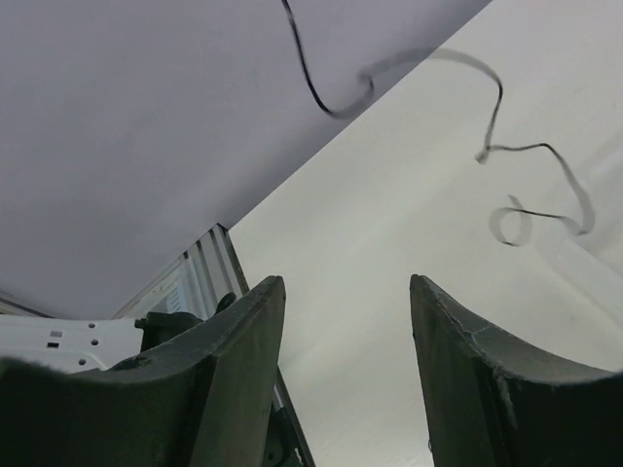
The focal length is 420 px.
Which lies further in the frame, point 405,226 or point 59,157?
point 59,157

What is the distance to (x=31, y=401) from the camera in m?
0.039

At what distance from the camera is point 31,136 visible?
56.0cm

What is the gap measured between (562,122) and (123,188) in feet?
1.924

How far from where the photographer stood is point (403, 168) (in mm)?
538

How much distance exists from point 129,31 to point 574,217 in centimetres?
53.4

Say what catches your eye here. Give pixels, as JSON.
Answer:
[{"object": "clear tray", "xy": [610, 297]}]

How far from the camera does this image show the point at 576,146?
0.410 m

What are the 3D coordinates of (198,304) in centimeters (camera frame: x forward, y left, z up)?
(63.6, 16.5, -10.4)

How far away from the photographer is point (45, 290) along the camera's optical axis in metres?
0.690

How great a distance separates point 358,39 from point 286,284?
38.1 cm

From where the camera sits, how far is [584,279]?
315 mm

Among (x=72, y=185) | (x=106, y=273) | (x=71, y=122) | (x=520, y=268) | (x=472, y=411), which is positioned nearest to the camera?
(x=472, y=411)

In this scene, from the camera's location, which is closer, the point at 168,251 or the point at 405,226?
the point at 405,226

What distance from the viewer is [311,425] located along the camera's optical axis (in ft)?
1.394

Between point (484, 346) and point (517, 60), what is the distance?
0.558 metres

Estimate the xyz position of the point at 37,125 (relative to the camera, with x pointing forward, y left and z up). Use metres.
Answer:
(0.555, 0.340, 0.134)

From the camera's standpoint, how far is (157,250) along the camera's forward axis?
71.9cm
